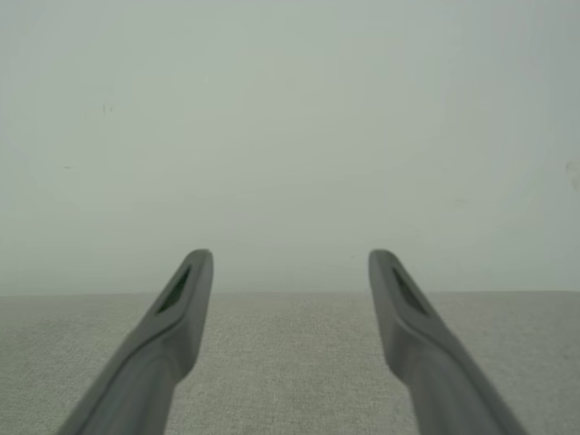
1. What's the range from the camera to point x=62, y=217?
712 mm
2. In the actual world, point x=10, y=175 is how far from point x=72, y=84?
220 mm
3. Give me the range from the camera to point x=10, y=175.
702 mm
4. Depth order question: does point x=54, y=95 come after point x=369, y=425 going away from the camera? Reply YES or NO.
YES
